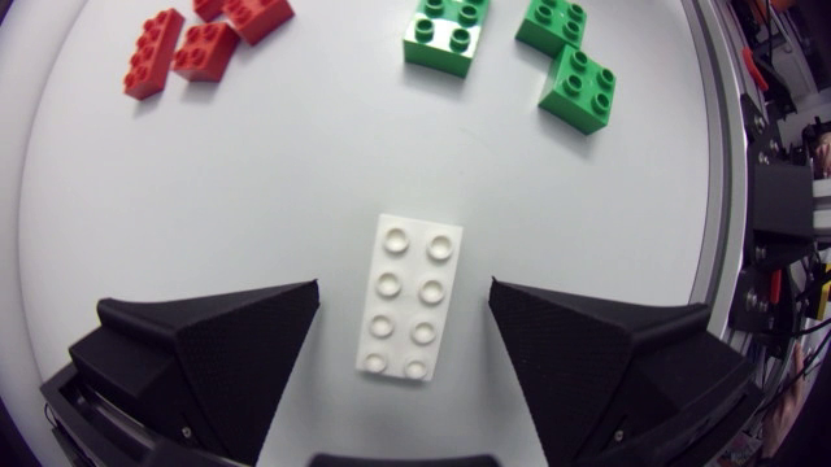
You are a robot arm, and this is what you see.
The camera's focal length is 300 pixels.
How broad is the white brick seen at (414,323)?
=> Approximately 3.1 cm.
